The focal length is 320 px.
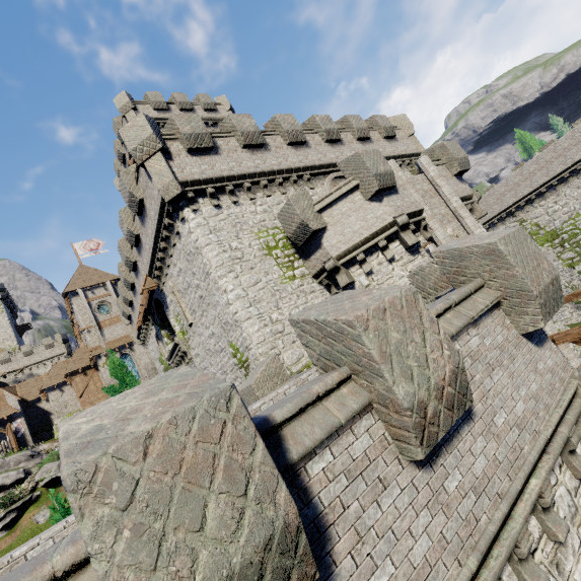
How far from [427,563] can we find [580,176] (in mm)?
39187

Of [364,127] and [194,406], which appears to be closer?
[194,406]

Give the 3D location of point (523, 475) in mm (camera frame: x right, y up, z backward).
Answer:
(3259, -2587, -4582)

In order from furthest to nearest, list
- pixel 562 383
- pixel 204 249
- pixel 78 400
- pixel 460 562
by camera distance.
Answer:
1. pixel 78 400
2. pixel 204 249
3. pixel 562 383
4. pixel 460 562

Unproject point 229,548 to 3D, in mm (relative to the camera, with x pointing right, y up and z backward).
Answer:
(-447, -1878, -2312)

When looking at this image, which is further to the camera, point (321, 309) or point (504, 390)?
point (504, 390)

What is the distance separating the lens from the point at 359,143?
71.7 ft

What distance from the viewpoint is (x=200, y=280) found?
48.4ft

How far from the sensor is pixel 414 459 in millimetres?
3772

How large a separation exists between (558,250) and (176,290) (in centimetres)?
3682

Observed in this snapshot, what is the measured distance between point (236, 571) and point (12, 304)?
84082mm

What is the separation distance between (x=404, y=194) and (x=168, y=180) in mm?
10169

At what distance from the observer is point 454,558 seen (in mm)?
3628

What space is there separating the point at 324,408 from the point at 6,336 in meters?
73.7

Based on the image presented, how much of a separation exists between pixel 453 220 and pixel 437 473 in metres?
15.1

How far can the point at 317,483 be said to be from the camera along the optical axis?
3.32 meters

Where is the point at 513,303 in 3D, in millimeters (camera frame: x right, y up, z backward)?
(4185, -250, -6223)

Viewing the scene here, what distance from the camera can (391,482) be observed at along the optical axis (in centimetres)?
370

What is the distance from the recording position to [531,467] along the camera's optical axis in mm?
4717

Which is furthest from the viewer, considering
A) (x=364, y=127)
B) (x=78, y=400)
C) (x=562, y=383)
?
(x=78, y=400)

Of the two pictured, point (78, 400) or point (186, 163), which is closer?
point (186, 163)

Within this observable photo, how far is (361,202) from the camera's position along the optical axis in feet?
45.9

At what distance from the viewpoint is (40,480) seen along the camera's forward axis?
2624 cm
